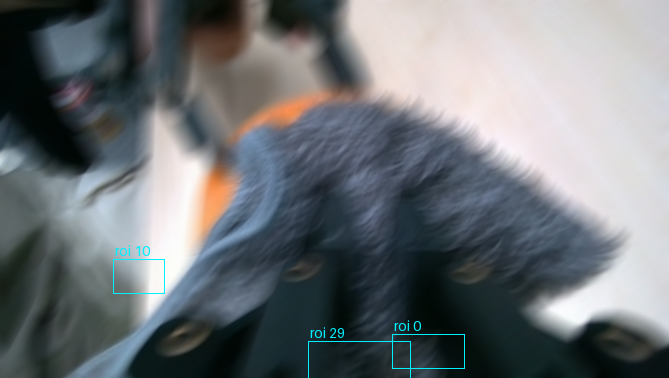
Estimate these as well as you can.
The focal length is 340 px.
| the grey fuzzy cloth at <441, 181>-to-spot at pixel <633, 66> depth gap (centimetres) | 16.9 |
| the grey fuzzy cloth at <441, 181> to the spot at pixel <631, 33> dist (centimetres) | 32.1 |
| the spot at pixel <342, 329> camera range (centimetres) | 7.7 |
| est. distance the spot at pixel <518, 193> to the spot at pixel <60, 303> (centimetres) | 31.6 |
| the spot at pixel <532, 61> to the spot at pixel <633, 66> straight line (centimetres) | 7.7 |
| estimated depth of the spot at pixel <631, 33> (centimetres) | 29.4 |
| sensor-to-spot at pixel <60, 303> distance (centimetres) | 25.7 |
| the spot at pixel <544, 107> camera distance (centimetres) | 25.7 |
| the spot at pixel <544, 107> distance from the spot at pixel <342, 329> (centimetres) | 25.7 |
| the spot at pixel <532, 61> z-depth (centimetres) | 28.2 |
